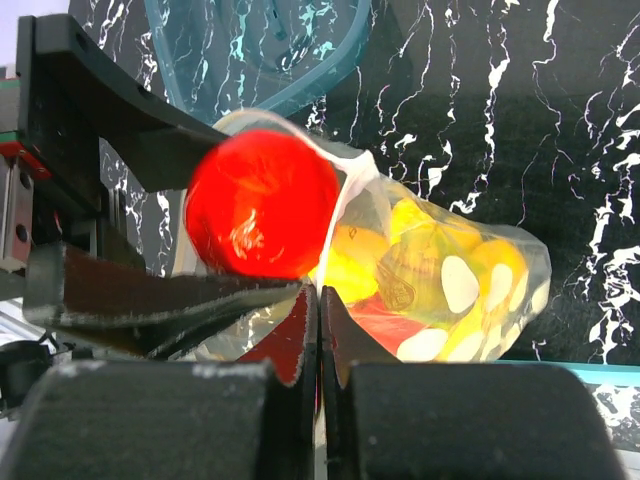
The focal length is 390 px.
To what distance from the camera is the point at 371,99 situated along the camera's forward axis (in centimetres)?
41.8

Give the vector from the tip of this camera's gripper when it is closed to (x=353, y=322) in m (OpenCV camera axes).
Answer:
(0.010, 0.002, -0.044)

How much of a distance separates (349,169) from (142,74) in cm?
55.5

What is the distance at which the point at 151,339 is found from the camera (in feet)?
0.532

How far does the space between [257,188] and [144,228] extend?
17.73 inches

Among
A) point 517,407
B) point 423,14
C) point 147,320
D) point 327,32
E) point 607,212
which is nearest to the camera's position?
point 517,407

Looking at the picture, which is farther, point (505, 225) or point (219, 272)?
point (505, 225)

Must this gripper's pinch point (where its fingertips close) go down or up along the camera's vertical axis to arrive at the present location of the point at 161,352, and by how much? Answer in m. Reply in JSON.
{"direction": "down", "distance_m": 0.029}

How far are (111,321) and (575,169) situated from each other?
0.363 metres

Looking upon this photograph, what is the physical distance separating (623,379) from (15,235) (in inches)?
15.60

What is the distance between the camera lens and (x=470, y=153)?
0.371 m

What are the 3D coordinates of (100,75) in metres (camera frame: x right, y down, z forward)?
(-0.089, -0.067, 0.153)

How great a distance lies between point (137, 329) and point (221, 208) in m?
0.059

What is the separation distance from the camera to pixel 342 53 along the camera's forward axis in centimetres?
34.8

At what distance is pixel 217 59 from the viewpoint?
0.515m

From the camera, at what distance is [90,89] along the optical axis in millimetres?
156

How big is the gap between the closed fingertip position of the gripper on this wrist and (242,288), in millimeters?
37

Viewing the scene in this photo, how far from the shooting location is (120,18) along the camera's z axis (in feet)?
1.999

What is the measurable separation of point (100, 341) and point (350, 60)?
343mm

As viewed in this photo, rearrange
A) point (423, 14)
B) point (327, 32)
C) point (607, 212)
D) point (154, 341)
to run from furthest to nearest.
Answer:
point (327, 32) → point (423, 14) → point (607, 212) → point (154, 341)

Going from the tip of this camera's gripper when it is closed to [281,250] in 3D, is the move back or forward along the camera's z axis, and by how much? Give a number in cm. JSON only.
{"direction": "forward", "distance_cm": 1.8}

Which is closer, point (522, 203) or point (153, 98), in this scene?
point (153, 98)

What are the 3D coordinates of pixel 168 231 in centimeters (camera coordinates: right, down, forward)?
(-21.2, -1.7, 53.3)

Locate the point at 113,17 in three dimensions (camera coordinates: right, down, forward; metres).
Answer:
(-0.336, -0.361, 0.617)

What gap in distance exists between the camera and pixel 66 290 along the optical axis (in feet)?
0.348

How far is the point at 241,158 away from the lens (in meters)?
0.171

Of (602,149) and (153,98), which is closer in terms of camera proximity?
(153,98)
